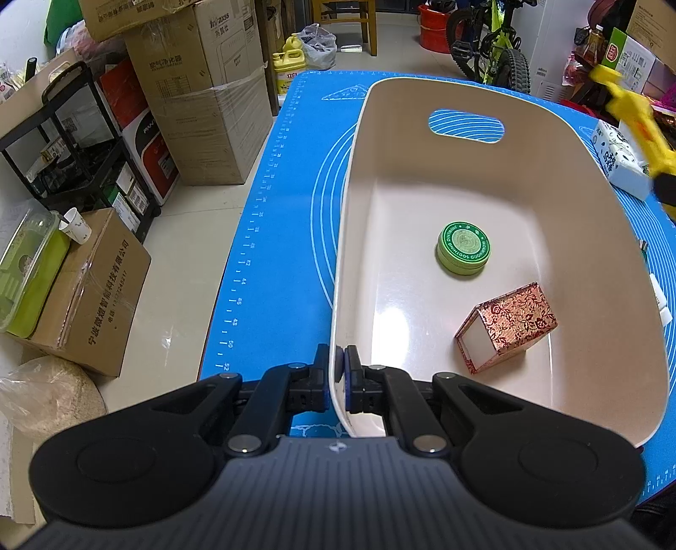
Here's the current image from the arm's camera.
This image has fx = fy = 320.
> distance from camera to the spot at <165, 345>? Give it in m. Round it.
0.71 metres
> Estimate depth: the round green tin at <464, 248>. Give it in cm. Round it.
26 centimetres
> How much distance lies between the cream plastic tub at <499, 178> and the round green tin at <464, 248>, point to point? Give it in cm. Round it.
12 centimetres
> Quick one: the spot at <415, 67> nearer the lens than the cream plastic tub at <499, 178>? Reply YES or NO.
NO
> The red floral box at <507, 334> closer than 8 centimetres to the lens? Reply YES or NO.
NO
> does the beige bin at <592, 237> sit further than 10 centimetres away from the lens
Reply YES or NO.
YES
